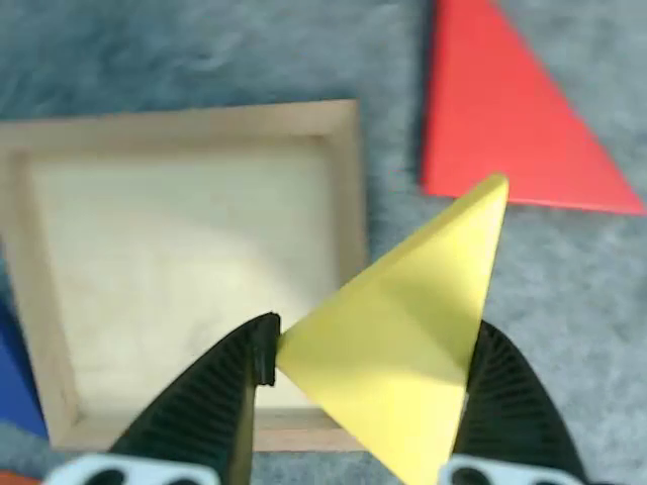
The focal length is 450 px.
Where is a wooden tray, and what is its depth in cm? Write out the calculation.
Position in the image: (158, 229)
Edge pixels: (14, 289), (365, 261)
Apparent span = sqrt((365 - 14)**2 + (289 - 261)**2) = 352 px
True span ~ 12.2 cm
Depth = focal length * true span / apparent span = 450 * 12.2 / 352 = 15.6 cm
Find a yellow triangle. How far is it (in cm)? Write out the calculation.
Position in the image: (380, 356)
Edge pixels: (326, 302), (476, 334)
Apparent span = sqrt((476 - 326)**2 + (334 - 302)**2) = 153 px
True span ~ 3.5 cm
Depth = focal length * true span / apparent span = 450 * 3.5 / 153 = 10.3 cm
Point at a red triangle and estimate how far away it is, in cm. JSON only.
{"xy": [501, 116], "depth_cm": 13.8}
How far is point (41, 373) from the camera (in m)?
0.165
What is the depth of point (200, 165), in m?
0.150
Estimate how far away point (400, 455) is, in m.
0.118
